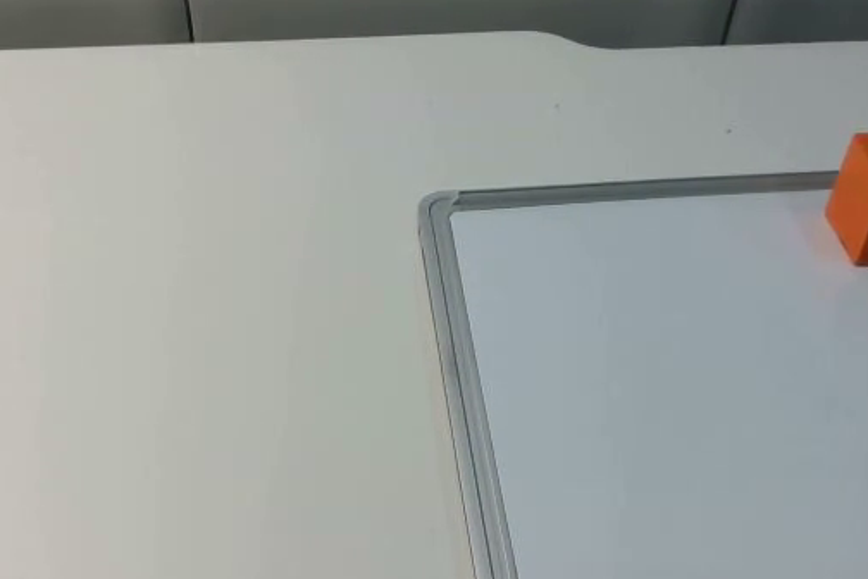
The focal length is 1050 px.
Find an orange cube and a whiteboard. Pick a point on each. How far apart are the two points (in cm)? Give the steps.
Orange cube: at (861, 202), depth ≈ 55.1 cm
Whiteboard: at (670, 357), depth ≈ 52.3 cm
Offset in the image plane ≈ 13.4 cm
Depth offset = 55.1 - 52.3 = 2.8 cm
Distance = √(offset in the image plane² + depth offset²) = √(13.4² + 2.8²) = 13.7 cm
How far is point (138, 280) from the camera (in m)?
0.566
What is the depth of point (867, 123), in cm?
66.0
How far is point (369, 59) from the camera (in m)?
0.719
